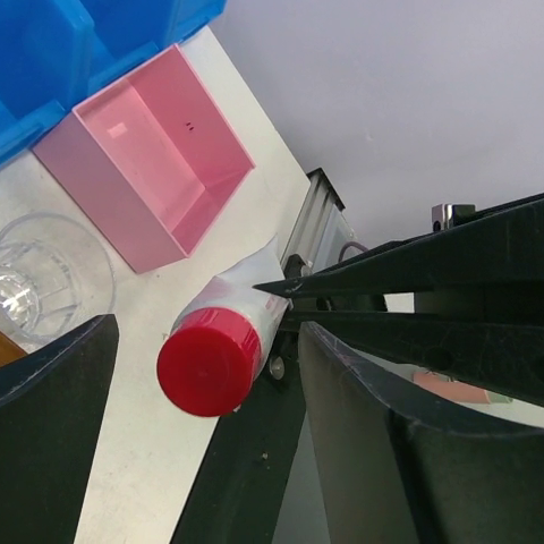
(1) From the tips of the fingers, how far is it to the pink box near (x=146, y=155) (inches)?
Solution: around 14.3 inches
(2) Is the blue bin near (x=15, y=61) less than 30 inches from where the fingers end? Write 1 for yes and 0 for no.
Solution: 1
(3) Tell me the distance between the camera and the red cap. (in inches)
Solution: around 4.7 inches
